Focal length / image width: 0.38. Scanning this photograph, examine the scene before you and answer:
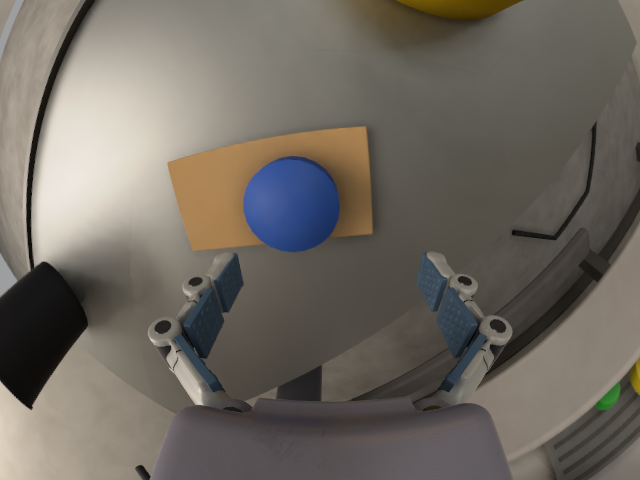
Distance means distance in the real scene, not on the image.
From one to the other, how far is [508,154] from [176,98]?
405mm

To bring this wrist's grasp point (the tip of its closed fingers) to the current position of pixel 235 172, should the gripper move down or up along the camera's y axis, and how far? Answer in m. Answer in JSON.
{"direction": "up", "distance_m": 0.089}

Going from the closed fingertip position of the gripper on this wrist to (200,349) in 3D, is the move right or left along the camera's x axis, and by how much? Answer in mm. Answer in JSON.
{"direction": "left", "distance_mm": 57}

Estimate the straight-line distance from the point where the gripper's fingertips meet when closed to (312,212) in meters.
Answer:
0.088

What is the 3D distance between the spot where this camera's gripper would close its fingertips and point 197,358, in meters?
0.088

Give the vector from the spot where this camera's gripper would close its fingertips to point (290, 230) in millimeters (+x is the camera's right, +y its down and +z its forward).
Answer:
(-33, -26, 83)

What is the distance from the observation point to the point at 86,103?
0.643ft

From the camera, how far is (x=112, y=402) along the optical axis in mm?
1605

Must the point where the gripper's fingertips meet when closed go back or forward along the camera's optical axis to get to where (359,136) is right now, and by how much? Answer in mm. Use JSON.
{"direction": "forward", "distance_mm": 87}

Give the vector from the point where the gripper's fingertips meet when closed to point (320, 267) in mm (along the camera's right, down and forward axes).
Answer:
(-5, 18, 165)

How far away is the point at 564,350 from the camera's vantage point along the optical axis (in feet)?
1.042

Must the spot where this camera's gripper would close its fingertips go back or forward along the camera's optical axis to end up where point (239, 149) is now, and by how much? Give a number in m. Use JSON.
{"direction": "forward", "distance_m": 0.094}

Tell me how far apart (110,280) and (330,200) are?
436mm

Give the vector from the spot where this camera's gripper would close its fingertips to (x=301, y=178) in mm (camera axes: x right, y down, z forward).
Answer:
(-22, -71, 70)

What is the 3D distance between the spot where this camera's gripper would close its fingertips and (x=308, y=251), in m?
0.156

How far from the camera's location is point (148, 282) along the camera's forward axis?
32.9 centimetres

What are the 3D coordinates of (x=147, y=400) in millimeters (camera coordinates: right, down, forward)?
(-2120, 1972, 1985)

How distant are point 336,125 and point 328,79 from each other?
0.050 metres

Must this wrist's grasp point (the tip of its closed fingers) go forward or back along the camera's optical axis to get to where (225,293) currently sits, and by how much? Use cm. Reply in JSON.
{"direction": "back", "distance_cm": 2.2}

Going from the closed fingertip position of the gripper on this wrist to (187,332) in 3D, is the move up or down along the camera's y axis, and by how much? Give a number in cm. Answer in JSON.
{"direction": "down", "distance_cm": 2.1}
